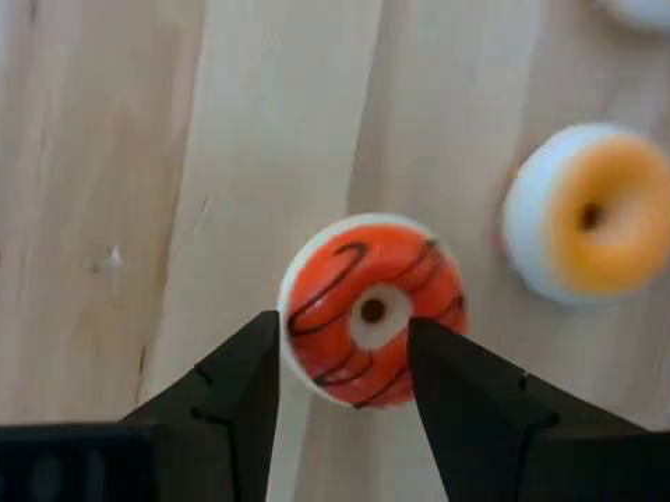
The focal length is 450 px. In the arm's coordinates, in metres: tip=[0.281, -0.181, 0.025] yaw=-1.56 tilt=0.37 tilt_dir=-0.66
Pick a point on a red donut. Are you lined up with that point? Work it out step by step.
Red donut: pixel (371, 308)
Spot straight below the gripper: (350, 334)
Gap right in the image: about 0.009 m
Gap up in the image: about 0.005 m
Image right, in the arm's axes = (cos(yaw), sin(yaw)) = (cos(-1.56), sin(-1.56)) = (0.011, -1.000)
Image up, in the arm's axes = (-sin(yaw), cos(yaw)) = (1.000, 0.011)
Move = gap right * image right + gap up * image up = 0.009 * (0.011, -1.000) + 0.005 * (1.000, 0.011) = (0.005, -0.009) m
Goal = tip + move = (0.281, -0.181) + (0.005, -0.009) = (0.286, -0.190) m
Distance to move = sqrt(0.005^2 + (-0.009)^2) = 0.010 m
Lined up (within 0.02 m)? 0.010 < 0.02, so yes
